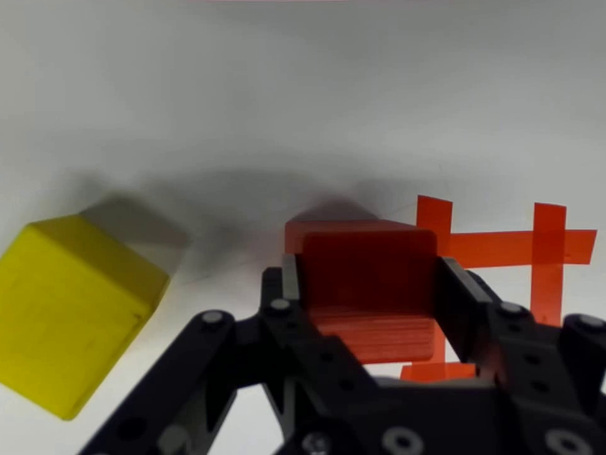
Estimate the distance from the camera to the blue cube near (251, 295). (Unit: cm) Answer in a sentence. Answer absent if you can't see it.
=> absent
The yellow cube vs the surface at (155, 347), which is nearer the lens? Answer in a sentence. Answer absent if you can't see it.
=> The nearer one is the yellow cube.
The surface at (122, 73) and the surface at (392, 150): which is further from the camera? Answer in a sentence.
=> My answer is the surface at (392, 150).
